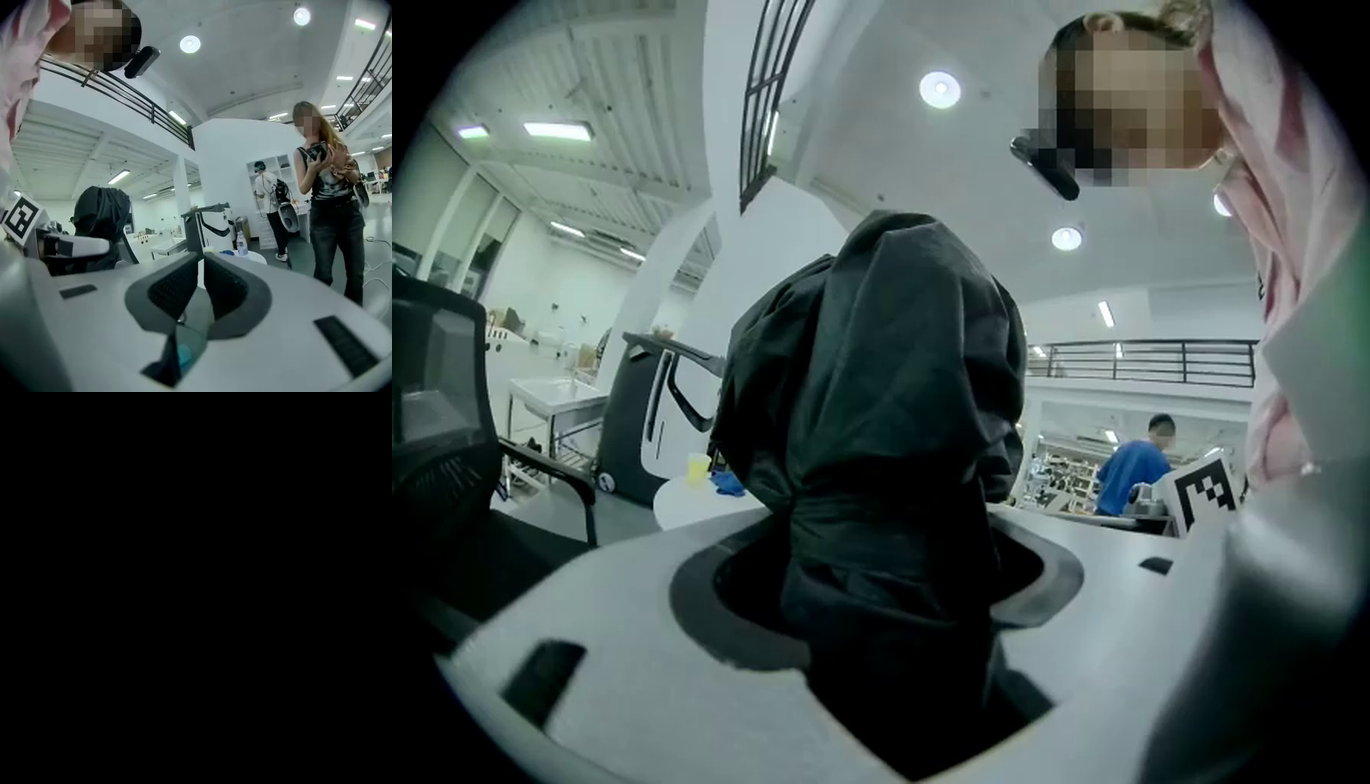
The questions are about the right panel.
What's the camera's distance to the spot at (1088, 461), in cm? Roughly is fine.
Maybe 340 cm.

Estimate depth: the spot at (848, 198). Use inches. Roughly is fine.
Somewhere near 200 in.

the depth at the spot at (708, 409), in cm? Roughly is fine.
Somewhere near 132 cm.

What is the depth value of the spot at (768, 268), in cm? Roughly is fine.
Somewhere near 256 cm.

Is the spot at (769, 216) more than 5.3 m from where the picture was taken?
no

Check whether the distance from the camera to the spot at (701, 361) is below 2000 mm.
yes

